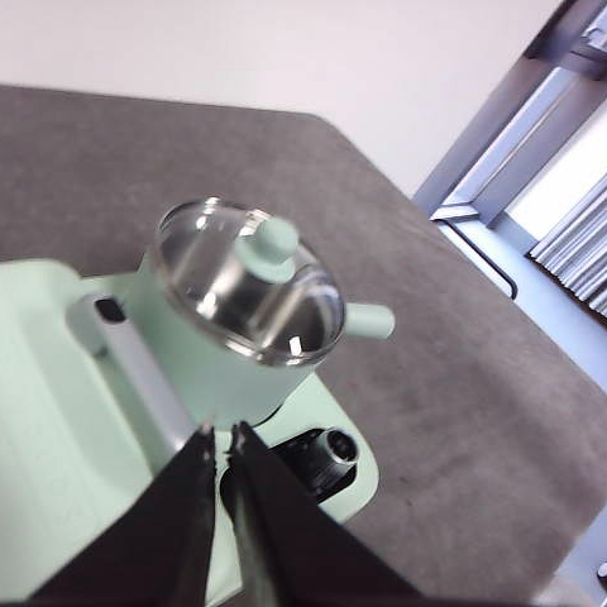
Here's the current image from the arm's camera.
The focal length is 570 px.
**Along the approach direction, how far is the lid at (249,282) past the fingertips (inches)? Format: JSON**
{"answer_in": 10.8}

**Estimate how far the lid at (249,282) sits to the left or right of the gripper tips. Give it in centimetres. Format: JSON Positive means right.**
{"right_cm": 1.7}

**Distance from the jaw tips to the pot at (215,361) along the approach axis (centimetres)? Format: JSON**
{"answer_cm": 23.0}

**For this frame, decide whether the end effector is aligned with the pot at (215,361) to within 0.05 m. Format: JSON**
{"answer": false}

